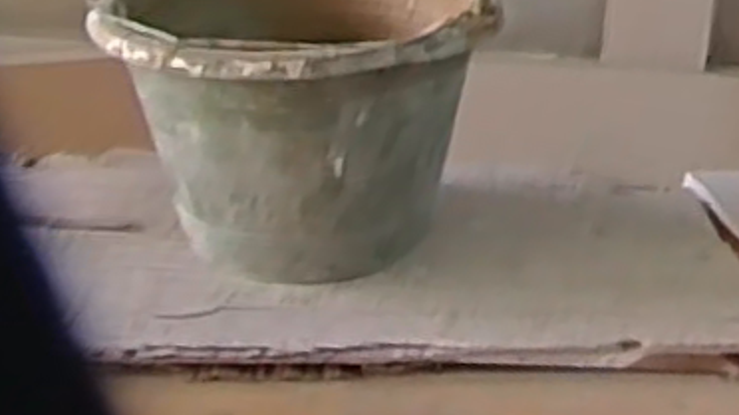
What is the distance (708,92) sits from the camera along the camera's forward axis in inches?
48.33

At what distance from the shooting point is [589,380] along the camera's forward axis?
25.93 inches

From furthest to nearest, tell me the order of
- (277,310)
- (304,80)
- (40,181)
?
1. (40,181)
2. (277,310)
3. (304,80)

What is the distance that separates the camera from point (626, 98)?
1.225 meters

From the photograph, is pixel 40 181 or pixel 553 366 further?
pixel 40 181

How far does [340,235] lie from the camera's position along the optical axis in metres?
0.690

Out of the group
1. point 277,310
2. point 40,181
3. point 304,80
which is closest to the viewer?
point 304,80

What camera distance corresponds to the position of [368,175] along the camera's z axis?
2.208 ft

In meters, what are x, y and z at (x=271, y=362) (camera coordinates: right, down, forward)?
(-0.053, 0.084, 0.650)

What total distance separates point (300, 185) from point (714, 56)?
0.735m

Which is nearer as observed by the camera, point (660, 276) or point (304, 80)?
point (304, 80)

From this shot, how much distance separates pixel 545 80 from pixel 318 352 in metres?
0.649

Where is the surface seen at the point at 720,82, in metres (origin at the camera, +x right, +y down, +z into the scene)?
(0.365, -0.130, 1.234)

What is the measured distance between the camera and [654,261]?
0.738 meters

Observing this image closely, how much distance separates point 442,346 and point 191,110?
18.8 centimetres

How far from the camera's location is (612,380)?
0.660m

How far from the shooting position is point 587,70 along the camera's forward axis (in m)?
1.237

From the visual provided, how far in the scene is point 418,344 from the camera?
0.653 meters

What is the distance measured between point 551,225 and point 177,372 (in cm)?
27.4

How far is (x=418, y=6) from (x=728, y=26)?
573mm

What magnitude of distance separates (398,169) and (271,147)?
3.11 inches

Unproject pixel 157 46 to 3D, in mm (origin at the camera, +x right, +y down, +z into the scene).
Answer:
(-113, -86, 636)
